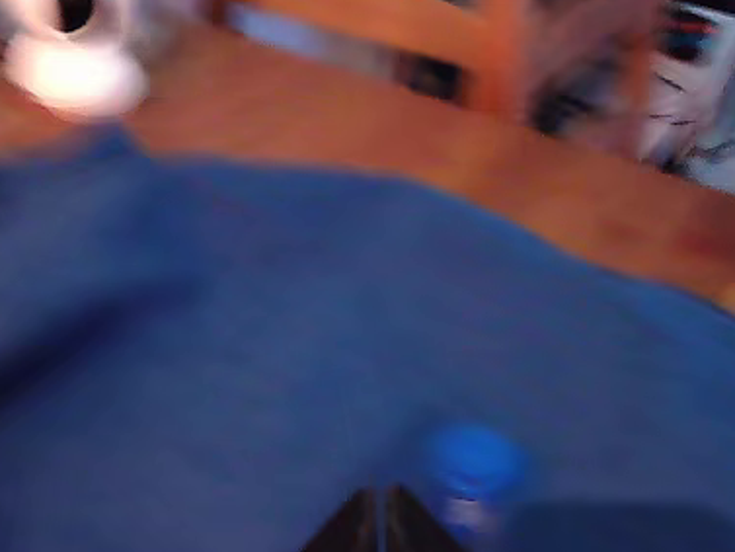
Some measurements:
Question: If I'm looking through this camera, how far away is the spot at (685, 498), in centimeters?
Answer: About 36.5 cm.

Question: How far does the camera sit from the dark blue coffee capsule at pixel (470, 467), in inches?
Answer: About 13.4 in.

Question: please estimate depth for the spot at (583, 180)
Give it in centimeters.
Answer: About 62.3 cm.

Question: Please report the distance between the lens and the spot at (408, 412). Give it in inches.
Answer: About 15.9 in.

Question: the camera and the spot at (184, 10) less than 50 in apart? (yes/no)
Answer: Yes.

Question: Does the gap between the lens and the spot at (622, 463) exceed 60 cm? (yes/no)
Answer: No.

